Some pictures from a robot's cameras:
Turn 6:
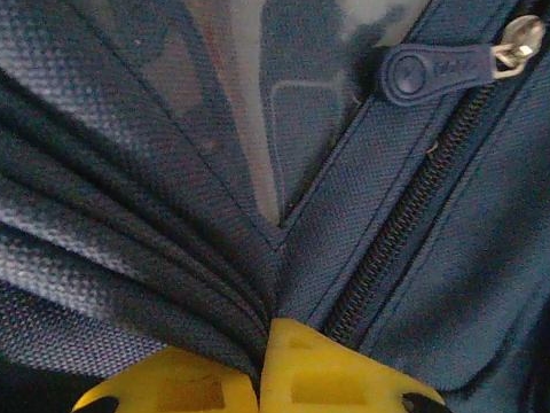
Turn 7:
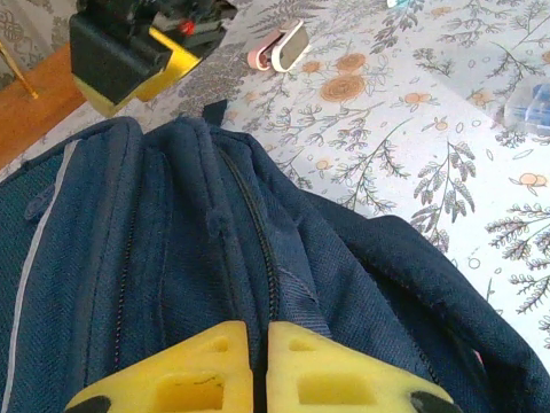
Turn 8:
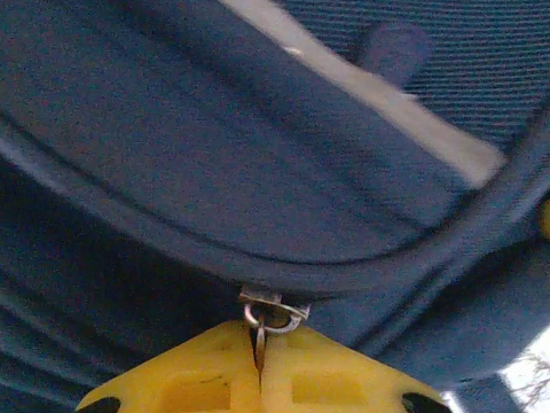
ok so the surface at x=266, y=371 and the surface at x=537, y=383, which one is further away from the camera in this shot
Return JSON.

{"result": "surface at x=537, y=383"}

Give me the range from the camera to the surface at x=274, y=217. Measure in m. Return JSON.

{"result_m": 0.086}

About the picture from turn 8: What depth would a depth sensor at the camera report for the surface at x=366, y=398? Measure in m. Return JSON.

{"result_m": 0.066}

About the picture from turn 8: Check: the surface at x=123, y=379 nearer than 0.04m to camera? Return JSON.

{"result": false}

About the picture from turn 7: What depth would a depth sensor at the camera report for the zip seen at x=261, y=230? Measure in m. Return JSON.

{"result_m": 0.121}

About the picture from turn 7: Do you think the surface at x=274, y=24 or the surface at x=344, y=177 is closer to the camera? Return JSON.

{"result": "surface at x=344, y=177"}

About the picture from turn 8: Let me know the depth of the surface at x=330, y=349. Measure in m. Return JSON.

{"result_m": 0.079}

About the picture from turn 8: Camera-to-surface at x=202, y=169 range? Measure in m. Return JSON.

{"result_m": 0.085}

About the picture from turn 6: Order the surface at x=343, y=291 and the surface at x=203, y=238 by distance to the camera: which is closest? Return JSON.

{"result": "surface at x=203, y=238"}

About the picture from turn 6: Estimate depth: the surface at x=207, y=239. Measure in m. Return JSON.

{"result_m": 0.084}

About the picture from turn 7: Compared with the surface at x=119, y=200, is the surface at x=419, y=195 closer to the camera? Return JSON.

{"result": false}

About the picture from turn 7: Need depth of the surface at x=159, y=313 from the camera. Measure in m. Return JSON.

{"result_m": 0.120}

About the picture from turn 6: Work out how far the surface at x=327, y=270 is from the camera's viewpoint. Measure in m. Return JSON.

{"result_m": 0.113}

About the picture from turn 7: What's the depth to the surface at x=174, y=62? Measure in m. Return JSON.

{"result_m": 0.318}

